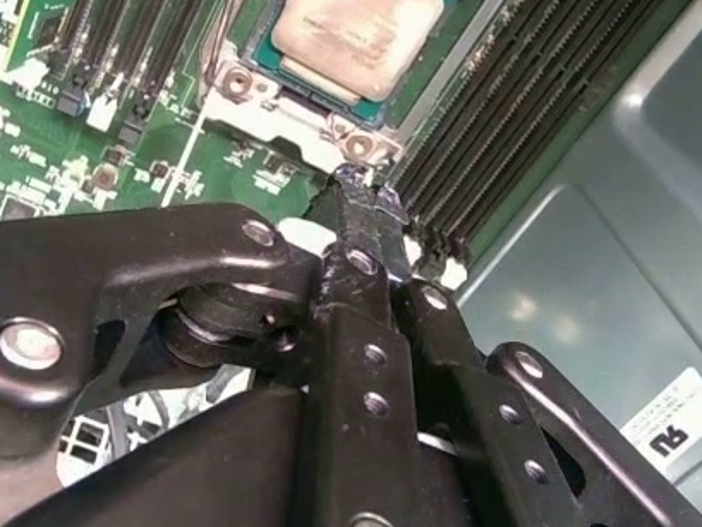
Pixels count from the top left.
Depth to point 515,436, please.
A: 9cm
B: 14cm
A: 9cm
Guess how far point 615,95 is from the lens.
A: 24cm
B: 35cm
A: 24cm
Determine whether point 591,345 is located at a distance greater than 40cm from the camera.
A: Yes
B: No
B: No
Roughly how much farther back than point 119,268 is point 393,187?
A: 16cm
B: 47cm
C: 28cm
A: 16cm
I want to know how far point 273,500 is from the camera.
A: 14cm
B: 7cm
B: 7cm
